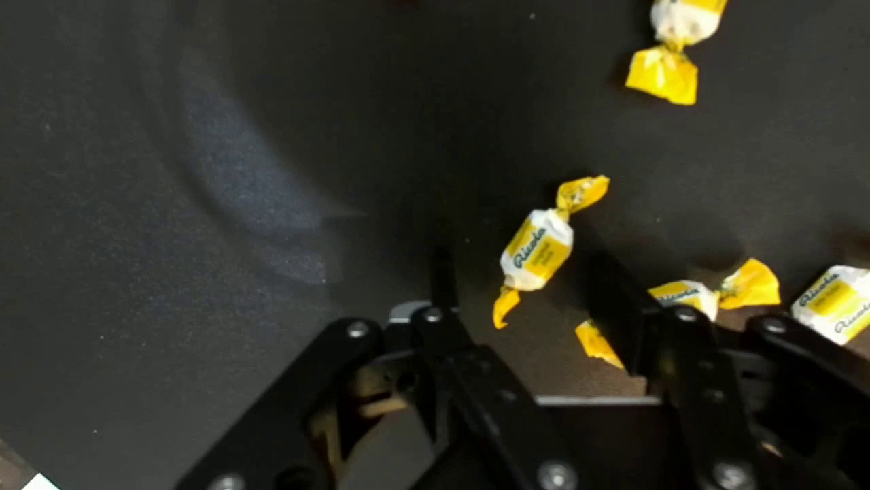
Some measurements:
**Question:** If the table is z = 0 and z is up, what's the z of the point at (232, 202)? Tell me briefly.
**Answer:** It's 0.0 centimetres up.

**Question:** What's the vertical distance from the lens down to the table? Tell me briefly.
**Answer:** The camera is at 15.6 centimetres.

